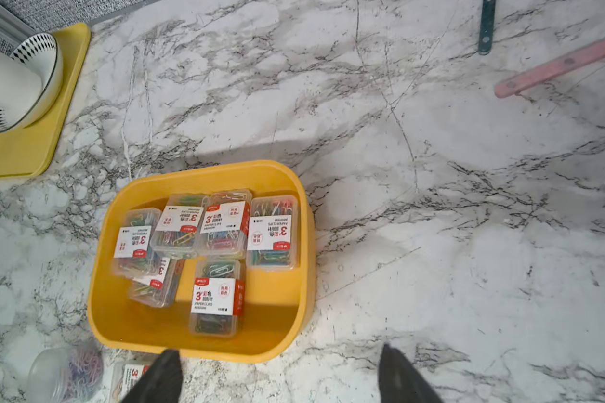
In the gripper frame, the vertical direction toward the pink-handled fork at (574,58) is up.
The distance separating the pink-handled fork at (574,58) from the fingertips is 36.6 centimeters.
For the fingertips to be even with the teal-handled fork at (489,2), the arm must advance 32.4 centimeters.
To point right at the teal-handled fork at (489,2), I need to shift 21.8 centimeters right and 9.8 centimeters up.
